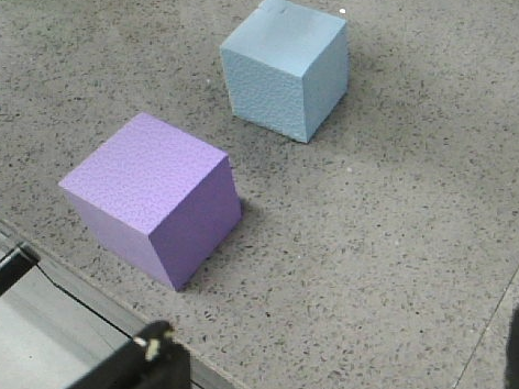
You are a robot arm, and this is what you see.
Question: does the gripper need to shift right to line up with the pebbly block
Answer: No

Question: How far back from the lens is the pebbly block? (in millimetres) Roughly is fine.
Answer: Around 327 mm

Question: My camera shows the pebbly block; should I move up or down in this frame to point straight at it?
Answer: Up

